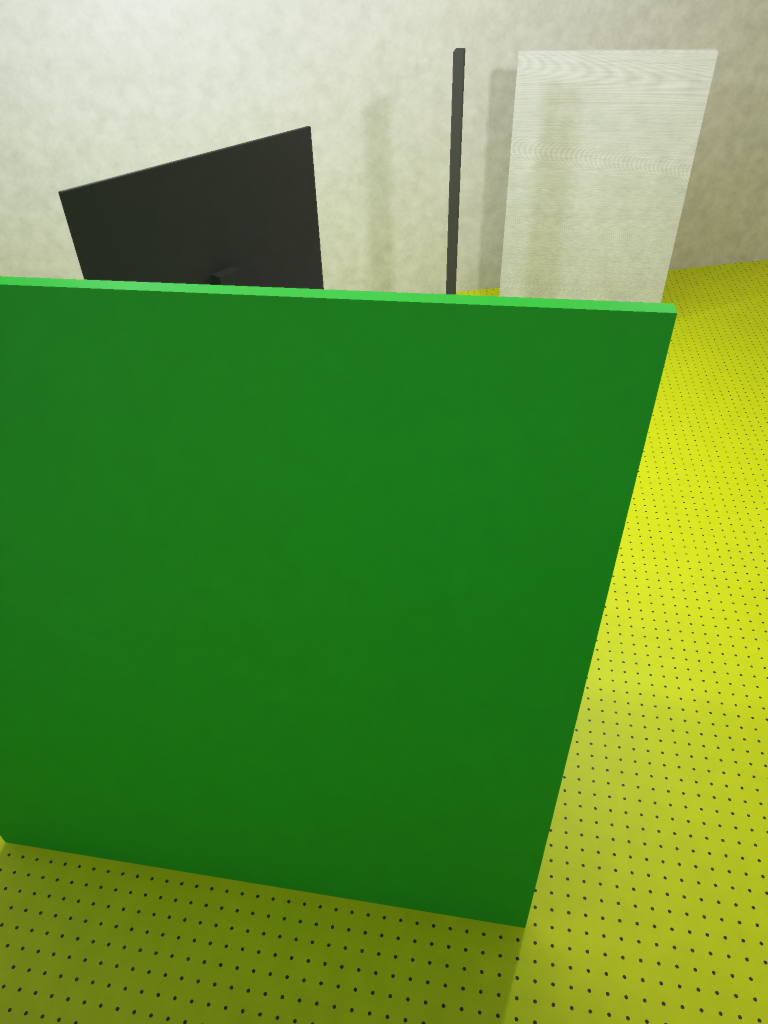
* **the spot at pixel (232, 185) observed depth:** 4.4 ft.
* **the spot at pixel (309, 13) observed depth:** 9.8 ft.
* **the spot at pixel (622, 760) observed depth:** 5.5 ft.
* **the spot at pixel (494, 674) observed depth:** 3.1 ft.
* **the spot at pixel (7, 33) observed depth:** 9.3 ft.
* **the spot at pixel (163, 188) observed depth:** 4.0 ft.
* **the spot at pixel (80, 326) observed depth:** 2.3 ft.
